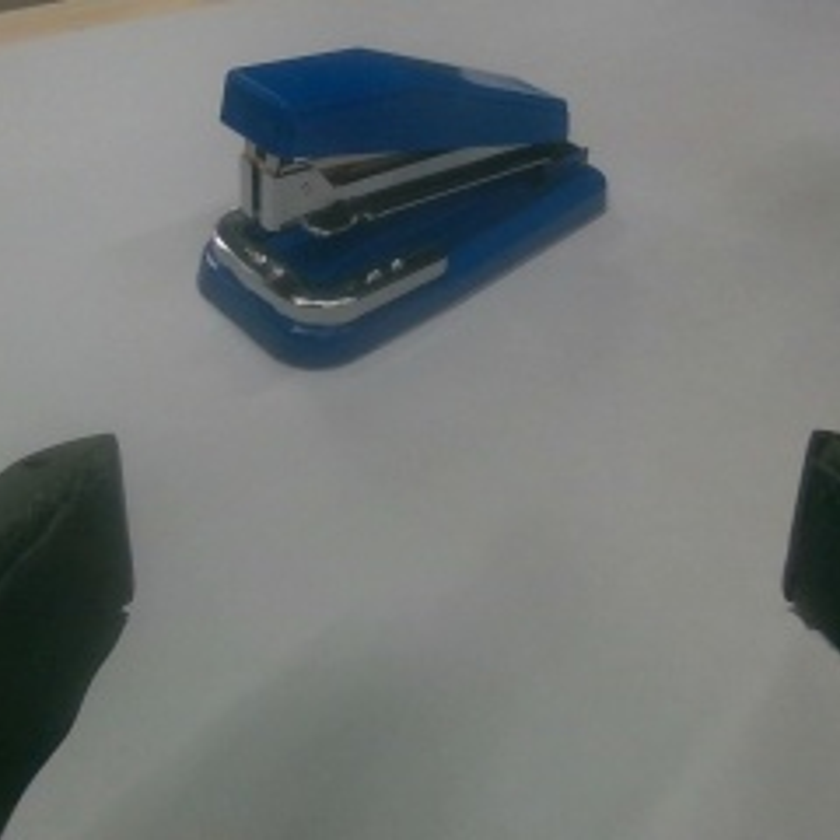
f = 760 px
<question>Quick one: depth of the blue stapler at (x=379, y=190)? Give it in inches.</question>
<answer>Somewhere near 7.9 inches.</answer>
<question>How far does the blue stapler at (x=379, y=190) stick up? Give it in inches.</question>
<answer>It's 2.3 inches tall.</answer>
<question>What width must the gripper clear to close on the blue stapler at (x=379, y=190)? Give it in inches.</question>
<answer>roughly 2.7 inches</answer>
